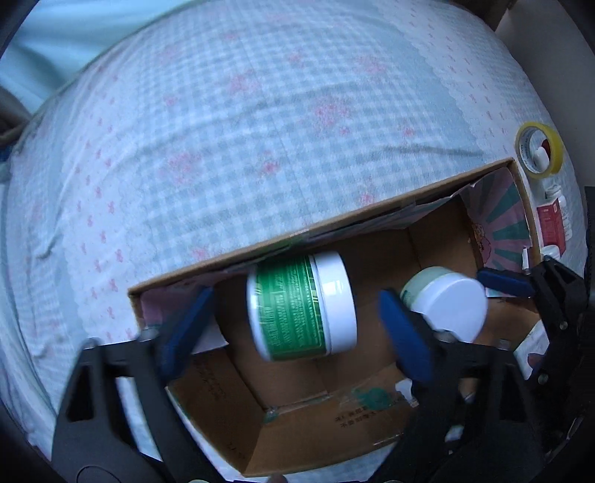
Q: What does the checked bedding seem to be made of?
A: Woven fabric, perhaps cotton.
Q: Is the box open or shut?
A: The box is open at the top.
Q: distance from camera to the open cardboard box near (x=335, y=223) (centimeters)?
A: 11.4 cm
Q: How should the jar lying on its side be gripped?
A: Around its sides, gently but firmly.
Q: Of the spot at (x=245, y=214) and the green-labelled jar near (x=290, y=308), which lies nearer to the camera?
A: the green-labelled jar near (x=290, y=308)
